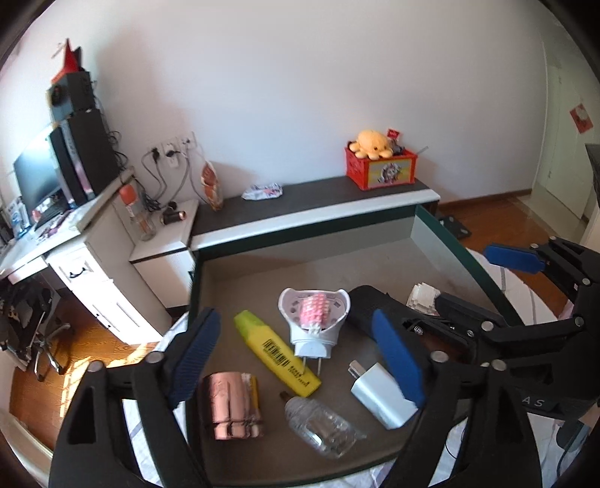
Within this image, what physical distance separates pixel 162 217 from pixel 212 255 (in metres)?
0.887

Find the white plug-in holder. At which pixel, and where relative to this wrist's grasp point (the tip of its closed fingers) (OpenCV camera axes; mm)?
[314, 326], offset (15, 24, 36)

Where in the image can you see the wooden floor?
(56,379)

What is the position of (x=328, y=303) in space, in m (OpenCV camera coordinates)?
(0.026, 0.043, 0.172)

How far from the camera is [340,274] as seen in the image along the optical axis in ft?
0.871

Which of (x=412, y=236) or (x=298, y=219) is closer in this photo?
(x=412, y=236)

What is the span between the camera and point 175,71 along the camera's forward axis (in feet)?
2.303

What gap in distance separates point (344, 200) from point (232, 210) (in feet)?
1.690

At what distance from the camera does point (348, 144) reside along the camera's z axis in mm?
1076

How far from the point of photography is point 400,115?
104.2 centimetres

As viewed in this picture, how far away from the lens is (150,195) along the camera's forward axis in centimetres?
104.0

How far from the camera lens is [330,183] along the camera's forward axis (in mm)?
1142

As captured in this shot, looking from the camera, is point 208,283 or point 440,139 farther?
point 440,139

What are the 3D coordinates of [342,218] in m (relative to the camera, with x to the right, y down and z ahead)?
(0.055, -0.032, 0.259)

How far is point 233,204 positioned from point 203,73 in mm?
660

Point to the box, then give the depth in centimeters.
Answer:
(465, 270), 19.7 centimeters

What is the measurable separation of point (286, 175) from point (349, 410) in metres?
1.134

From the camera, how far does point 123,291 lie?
0.732 m

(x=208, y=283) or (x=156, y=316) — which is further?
(x=156, y=316)

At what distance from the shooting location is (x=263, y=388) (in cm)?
17.2
